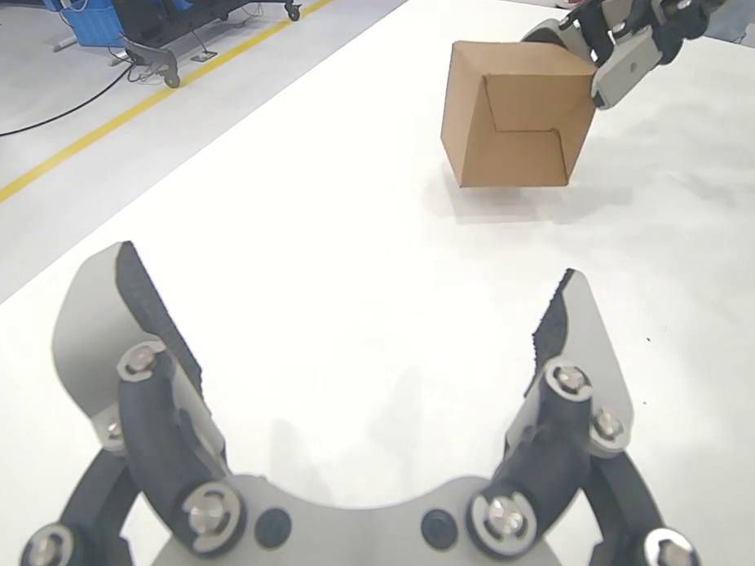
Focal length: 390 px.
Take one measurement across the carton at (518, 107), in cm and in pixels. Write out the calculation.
Physical size ≈ 10.6 cm
Edges: (516, 186), (520, 41)
Size in pixels = √((520 - 516)² + (186 - 41)²) = 145 px
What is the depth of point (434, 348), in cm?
24.6
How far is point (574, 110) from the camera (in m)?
0.254
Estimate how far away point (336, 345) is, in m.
0.251
